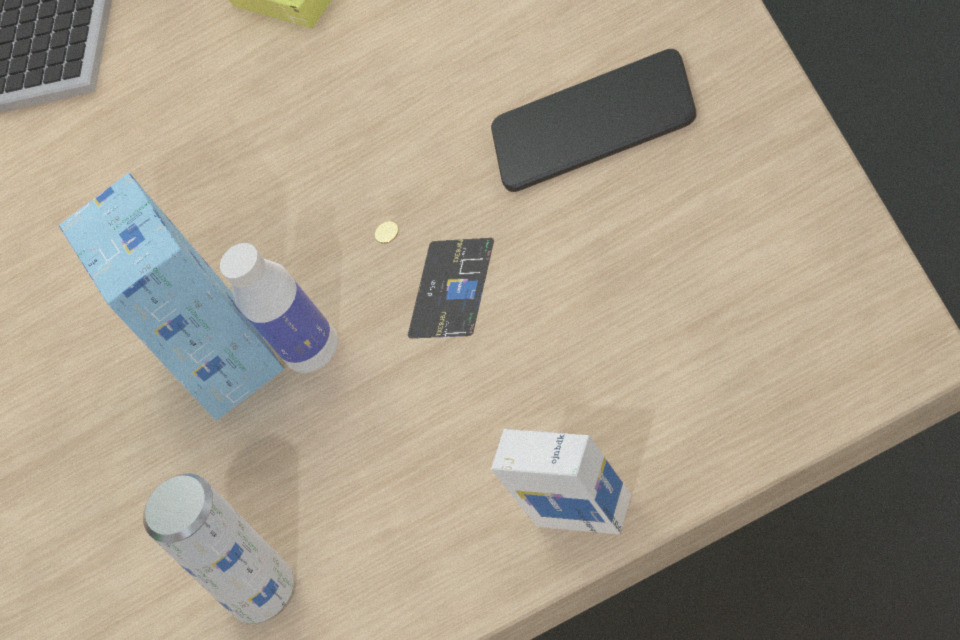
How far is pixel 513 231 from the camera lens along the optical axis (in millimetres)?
1950

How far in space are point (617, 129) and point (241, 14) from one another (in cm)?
40.5

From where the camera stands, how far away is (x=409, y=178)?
6.627ft

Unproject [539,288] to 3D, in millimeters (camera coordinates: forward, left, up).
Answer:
(1911, -44, 23)

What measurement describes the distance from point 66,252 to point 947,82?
1.22 metres

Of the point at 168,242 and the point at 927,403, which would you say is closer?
the point at 927,403

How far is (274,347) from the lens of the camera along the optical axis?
193.4 cm

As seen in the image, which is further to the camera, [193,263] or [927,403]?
[193,263]

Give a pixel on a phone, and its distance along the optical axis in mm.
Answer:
(593, 120), 1967 mm

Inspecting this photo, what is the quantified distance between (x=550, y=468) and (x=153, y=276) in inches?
13.00

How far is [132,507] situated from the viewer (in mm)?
1952

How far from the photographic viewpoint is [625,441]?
1.81 meters

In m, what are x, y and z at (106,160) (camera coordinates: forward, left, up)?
(2.163, 0.310, 0.132)

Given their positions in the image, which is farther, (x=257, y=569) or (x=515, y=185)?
(x=515, y=185)

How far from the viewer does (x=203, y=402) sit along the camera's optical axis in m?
1.95

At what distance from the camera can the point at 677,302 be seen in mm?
1856

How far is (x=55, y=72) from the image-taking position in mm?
2221

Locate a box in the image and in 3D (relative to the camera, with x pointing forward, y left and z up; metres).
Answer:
(170, 296), at (1.861, 0.221, 0.017)

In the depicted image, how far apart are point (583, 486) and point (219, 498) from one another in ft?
0.82
